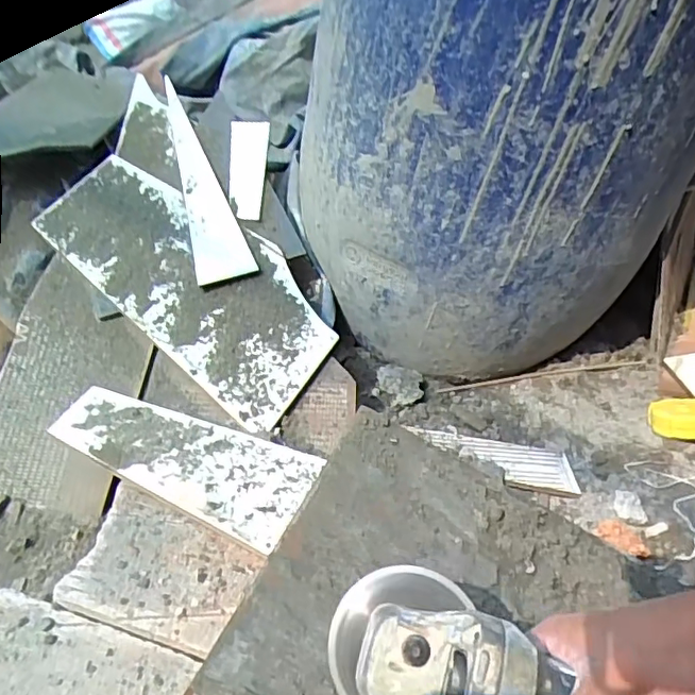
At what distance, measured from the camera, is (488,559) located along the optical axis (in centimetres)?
49.7

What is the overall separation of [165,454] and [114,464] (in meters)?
0.044

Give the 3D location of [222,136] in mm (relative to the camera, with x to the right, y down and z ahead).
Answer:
(-174, -293, 829)

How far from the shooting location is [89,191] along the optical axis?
0.785 metres

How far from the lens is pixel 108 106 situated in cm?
89.4

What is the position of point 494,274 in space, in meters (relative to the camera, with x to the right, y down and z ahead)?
(0.160, -0.079, 0.648)

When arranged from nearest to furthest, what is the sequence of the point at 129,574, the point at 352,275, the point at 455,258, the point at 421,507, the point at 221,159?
the point at 129,574, the point at 421,507, the point at 455,258, the point at 352,275, the point at 221,159

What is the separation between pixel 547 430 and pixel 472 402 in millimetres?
97

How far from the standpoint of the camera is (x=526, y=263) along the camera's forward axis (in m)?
0.636

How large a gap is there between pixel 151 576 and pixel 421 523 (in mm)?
219

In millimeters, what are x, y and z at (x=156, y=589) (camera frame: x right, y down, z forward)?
(-145, 184, 453)

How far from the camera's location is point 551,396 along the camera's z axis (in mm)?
768

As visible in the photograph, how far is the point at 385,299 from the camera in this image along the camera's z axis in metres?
0.724

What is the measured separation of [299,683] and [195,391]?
1.180 ft

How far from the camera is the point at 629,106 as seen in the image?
1.795ft

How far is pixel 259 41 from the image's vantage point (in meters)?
0.997

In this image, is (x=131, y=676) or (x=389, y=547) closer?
(x=131, y=676)

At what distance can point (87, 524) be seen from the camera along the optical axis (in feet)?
1.917

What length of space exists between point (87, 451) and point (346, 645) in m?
0.299

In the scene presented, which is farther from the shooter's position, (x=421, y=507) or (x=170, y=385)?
(x=170, y=385)

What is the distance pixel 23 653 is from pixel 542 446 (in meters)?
0.555

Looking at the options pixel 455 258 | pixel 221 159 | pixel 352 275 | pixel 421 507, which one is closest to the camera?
pixel 421 507

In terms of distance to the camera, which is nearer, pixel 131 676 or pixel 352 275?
pixel 131 676
